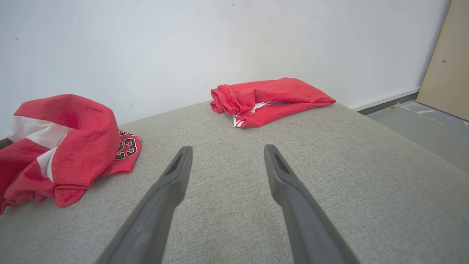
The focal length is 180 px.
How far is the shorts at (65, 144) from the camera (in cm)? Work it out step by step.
True size ≈ 13.9 cm
Endpoints: (59, 94), (73, 203)
Apparent size = sqrt((73 - 59)^2 + (203 - 94)^2) = 110 px
Distance = focal length * true size / apparent size = 180 * 13.9 / 110 = 22.7 cm
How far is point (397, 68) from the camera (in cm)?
74.5
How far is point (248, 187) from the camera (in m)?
0.210
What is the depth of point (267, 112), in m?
0.314
